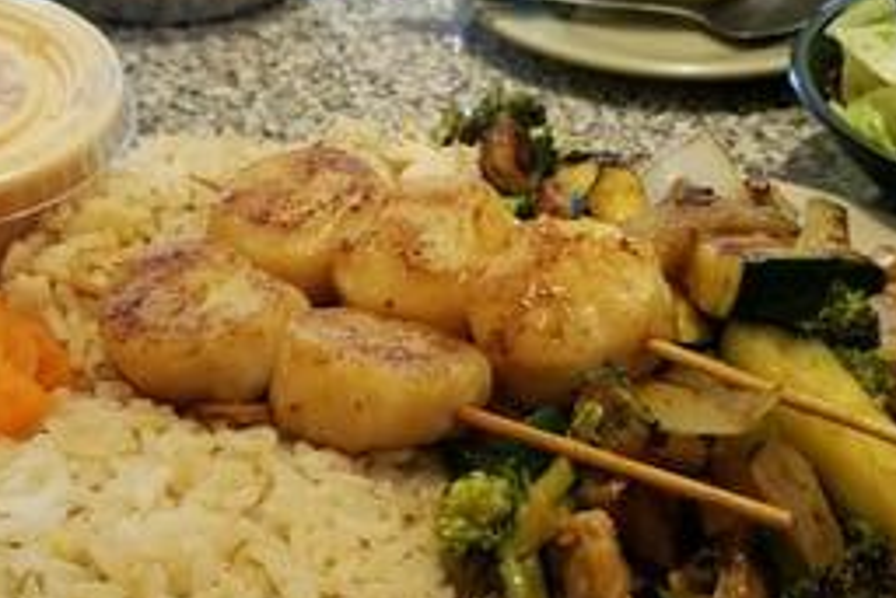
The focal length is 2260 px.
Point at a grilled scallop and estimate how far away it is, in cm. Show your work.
Position in the image: (372, 379)
Opposite edges: (274, 379), (488, 386)
Span in the image = √((488 - 274)² + (386 - 379)²) = 214 px
Physical span ≈ 3.8 cm
Depth = focal length × physical span / span in the image = 2260 × 3.8 / 214 = 40.1 cm
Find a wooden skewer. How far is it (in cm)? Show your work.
Position in the image: (624, 466)
Opposite edges: (456, 410), (792, 522)
Span in the image = √((792 - 456)² + (522 - 410)²) = 354 px
Physical span ≈ 6.1 cm
Depth = focal length × physical span / span in the image = 2260 × 6.1 / 354 = 38.9 cm
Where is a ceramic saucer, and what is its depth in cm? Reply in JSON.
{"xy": [642, 33], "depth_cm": 61.5}
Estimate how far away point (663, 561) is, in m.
0.403
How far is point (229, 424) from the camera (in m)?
0.411
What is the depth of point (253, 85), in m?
0.608
